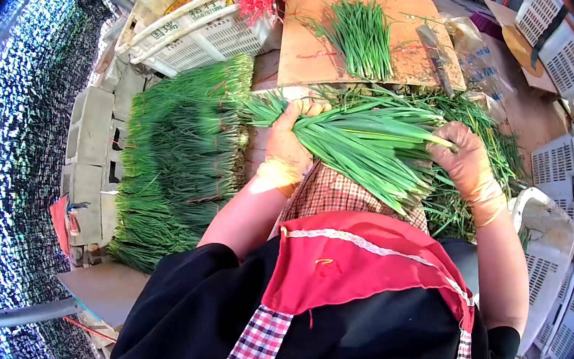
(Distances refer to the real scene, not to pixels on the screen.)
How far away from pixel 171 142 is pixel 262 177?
0.755m

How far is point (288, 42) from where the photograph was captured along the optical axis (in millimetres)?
601

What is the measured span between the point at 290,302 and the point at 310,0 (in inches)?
34.19

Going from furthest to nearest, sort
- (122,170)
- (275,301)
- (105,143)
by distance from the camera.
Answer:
(122,170) → (105,143) → (275,301)

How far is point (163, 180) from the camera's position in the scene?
0.908m

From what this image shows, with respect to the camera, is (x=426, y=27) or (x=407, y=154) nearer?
(x=407, y=154)

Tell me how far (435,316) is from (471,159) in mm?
185

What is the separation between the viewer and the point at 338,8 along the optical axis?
1.762 ft

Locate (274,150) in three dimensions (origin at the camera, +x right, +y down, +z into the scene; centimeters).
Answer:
(-1.8, -4.3, 32.6)

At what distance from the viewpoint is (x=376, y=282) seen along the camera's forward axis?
0.143m

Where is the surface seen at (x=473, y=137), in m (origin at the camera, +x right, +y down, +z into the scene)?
(0.236, -0.056, 0.200)

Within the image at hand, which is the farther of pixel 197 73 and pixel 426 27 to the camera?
pixel 197 73

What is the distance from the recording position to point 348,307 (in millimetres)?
147

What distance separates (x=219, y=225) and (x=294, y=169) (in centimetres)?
14.1

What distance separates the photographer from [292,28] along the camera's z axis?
0.599 m

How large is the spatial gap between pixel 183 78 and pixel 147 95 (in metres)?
0.269

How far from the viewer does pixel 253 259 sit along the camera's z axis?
0.197 m

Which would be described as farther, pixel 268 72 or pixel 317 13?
pixel 268 72

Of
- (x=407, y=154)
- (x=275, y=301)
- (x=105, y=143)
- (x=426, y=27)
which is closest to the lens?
(x=275, y=301)

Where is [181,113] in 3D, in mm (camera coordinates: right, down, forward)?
(-470, -298, 872)

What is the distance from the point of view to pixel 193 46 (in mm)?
734

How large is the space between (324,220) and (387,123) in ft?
0.514

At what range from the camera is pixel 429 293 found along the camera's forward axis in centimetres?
16.6
